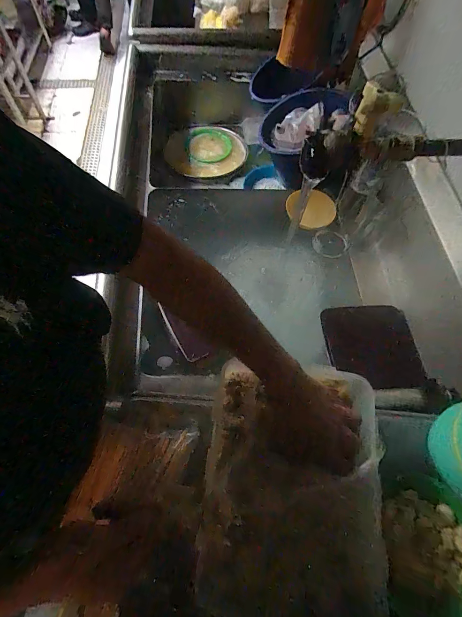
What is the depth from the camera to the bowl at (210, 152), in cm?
109.1
